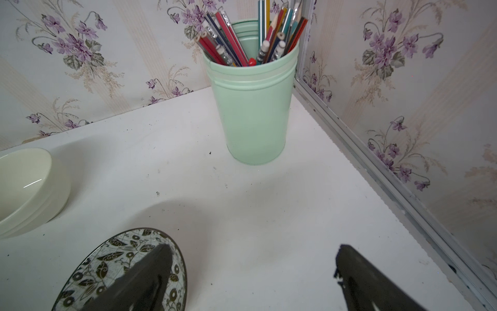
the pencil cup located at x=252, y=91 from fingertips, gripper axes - right 0.1 cm, then up 6.2 cm, then forward 12.2 cm
